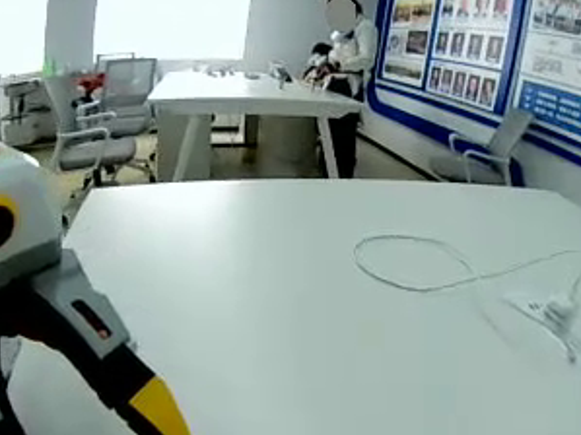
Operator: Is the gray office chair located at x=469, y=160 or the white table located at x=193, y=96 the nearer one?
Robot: The white table.
